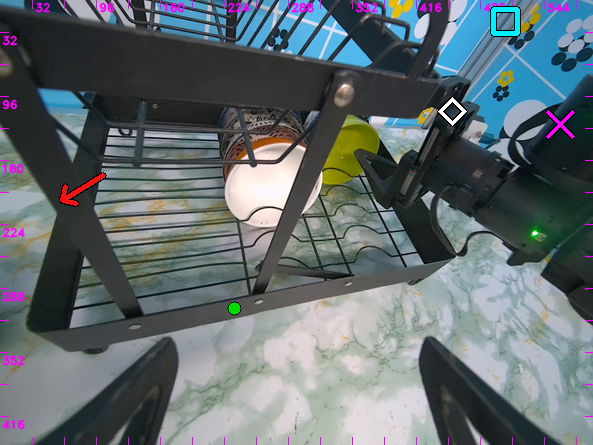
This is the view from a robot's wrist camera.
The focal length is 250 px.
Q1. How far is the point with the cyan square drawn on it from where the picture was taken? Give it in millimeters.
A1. 513 mm.

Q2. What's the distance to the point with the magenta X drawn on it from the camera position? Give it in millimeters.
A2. 173 mm.

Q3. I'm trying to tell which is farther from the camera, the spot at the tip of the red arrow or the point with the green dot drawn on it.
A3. The point with the green dot drawn on it.

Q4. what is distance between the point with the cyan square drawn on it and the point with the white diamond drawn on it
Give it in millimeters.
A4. 528 mm.

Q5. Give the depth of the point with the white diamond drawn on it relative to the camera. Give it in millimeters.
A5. 215 mm.

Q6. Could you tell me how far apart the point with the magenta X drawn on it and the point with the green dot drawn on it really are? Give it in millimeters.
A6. 282 mm.

